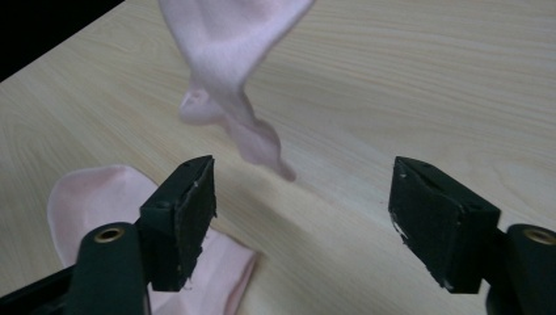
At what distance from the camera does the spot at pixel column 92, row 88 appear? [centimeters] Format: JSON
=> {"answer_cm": 33.5}
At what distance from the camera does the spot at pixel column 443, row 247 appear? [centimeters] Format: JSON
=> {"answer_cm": 7.3}
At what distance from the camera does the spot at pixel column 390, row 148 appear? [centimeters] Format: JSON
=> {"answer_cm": 19.1}
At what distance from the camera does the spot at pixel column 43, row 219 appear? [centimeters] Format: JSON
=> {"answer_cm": 23.1}
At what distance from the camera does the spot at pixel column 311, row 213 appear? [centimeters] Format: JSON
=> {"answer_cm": 17.8}
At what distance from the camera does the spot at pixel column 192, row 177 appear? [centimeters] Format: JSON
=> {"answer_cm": 8.3}
